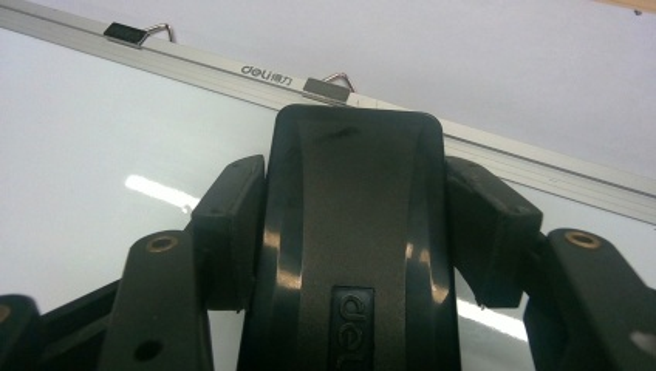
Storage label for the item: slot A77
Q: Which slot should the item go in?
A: The item should go in slot A77.
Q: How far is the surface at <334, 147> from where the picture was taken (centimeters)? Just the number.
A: 9.3
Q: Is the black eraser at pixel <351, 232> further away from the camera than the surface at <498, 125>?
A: No.
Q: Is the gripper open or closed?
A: closed around an object
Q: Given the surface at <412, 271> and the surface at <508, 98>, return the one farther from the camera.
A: surface at <508, 98>
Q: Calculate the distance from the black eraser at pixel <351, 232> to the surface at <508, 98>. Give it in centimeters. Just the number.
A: 11.4
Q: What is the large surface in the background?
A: It is a glossy white board with a light metal frame.
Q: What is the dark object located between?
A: the two gripper fingers
